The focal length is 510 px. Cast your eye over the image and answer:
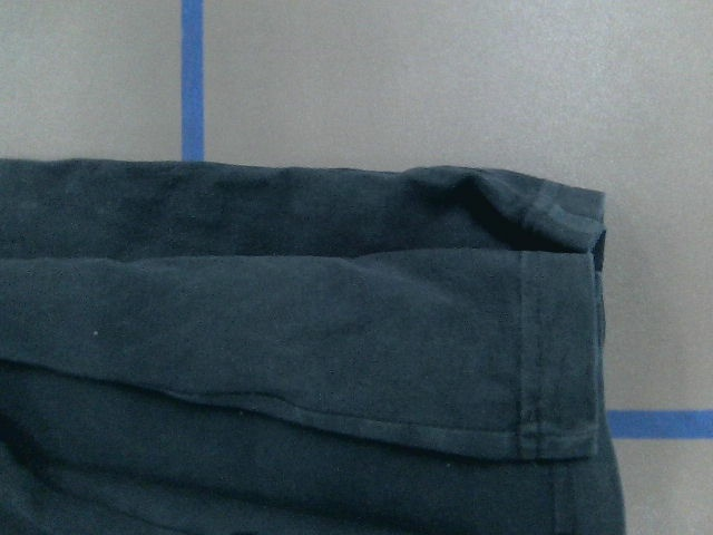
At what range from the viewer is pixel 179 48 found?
21.8 cm

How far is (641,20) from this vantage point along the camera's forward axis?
195mm

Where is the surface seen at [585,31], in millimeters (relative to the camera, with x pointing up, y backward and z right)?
(90, -197, 87)

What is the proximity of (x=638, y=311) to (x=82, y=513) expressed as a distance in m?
0.223

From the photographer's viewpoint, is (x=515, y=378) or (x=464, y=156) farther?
(x=464, y=156)

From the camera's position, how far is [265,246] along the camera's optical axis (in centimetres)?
20.1

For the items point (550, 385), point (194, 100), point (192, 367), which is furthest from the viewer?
point (194, 100)

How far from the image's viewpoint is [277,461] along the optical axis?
0.185 metres

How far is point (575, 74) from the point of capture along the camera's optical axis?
0.196 meters

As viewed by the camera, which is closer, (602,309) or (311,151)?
(602,309)

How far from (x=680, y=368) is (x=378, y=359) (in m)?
0.106

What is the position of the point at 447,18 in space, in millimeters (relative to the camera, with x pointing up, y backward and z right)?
(98, -204, 35)

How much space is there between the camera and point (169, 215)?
0.680 ft

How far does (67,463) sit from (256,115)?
0.157 m

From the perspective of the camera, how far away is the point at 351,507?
0.594ft

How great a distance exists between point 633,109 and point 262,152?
143 millimetres

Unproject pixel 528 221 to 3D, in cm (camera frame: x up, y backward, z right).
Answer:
(1.6, -18.2, 6.0)

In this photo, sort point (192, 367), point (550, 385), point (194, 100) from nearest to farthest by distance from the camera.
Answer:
point (550, 385), point (192, 367), point (194, 100)

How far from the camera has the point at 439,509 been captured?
17.6 centimetres

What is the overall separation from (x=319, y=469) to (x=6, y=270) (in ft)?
0.497

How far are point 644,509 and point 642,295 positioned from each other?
0.074 meters

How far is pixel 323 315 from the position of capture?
7.30 inches

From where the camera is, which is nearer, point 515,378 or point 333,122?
point 515,378
